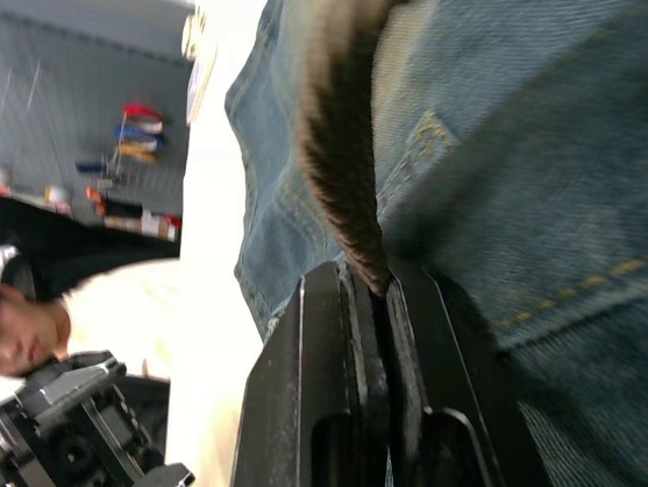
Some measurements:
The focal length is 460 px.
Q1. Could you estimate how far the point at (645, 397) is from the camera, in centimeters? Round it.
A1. Close to 6cm.

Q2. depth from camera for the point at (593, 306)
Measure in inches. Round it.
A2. Its depth is about 3in.

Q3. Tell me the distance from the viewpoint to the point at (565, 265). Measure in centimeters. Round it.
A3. The depth is 7cm.

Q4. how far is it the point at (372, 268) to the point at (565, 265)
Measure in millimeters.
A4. The distance is about 31mm.

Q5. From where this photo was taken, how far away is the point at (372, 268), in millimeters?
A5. Roughly 76mm from the viewpoint.

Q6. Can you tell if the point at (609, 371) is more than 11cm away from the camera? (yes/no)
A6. no

